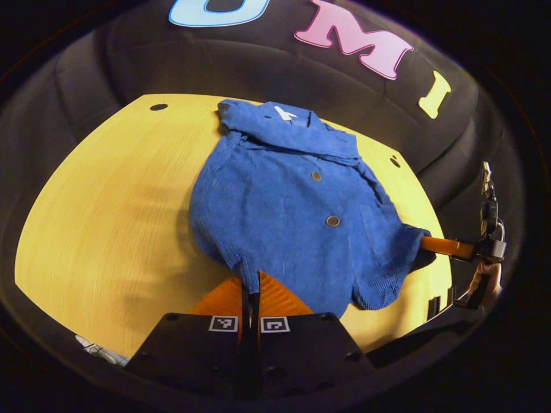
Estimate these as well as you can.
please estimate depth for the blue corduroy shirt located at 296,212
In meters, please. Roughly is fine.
roughly 0.28 meters
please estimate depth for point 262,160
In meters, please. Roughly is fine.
roughly 0.33 meters
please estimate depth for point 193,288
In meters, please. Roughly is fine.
roughly 0.18 meters
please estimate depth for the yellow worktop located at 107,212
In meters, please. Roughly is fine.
roughly 0.19 meters
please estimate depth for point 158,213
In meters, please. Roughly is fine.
roughly 0.22 meters
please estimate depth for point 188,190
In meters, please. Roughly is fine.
roughly 0.26 meters
